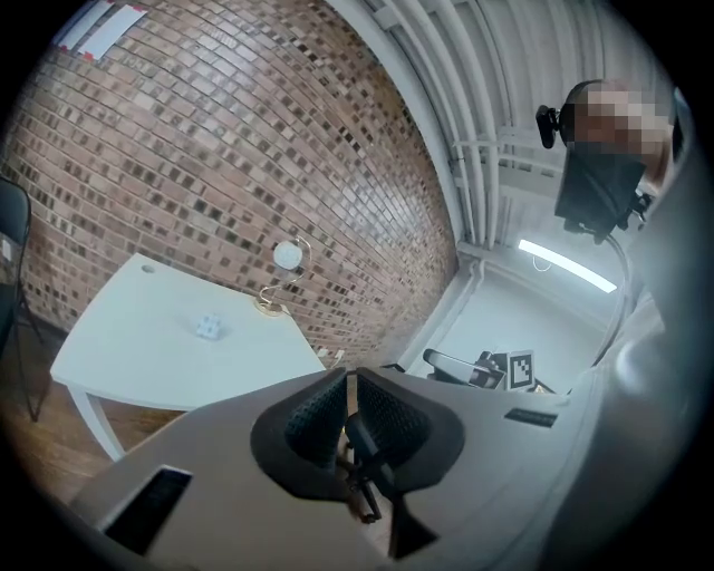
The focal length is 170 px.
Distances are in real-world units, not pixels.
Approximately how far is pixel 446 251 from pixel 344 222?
1962 mm

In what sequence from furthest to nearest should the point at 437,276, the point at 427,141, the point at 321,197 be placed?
the point at 437,276, the point at 427,141, the point at 321,197

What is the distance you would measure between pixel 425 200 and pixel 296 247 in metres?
1.34

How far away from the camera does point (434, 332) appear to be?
2839 millimetres

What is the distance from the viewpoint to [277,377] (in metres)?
0.47

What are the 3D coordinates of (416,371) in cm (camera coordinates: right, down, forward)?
(116.2, 166.5, 276.6)

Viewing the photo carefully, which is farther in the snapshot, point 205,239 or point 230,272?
point 230,272

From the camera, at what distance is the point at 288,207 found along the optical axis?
778mm

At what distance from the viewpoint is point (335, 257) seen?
110.0 cm

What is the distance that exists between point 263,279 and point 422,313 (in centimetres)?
261.3

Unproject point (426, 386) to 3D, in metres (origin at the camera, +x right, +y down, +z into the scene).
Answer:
(0.037, 0.053, 0.072)

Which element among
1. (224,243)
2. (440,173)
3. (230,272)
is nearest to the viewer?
(224,243)

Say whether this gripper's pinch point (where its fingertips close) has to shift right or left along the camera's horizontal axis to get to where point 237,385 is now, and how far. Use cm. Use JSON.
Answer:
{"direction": "left", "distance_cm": 30.9}

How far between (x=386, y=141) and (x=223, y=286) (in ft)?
4.32

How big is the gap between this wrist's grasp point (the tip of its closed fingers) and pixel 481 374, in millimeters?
245

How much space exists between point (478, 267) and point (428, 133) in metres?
2.27

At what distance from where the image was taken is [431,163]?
1.28 meters

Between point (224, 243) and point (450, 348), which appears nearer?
point (224, 243)

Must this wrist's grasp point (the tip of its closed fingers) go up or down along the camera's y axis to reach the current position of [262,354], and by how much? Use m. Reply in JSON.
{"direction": "down", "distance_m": 0.200}

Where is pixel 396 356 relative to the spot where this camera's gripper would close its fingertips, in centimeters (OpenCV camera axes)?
(81.9, 138.1, 289.7)

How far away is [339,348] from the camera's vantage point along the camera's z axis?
5.359ft

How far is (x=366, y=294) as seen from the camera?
4.931 feet

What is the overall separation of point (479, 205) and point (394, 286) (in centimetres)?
137.5

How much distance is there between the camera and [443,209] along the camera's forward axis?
173.8cm

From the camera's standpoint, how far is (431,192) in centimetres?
145.9

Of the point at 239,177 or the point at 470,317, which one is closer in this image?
the point at 239,177

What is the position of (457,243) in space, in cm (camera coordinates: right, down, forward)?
(174.1, -63.1, 250.6)
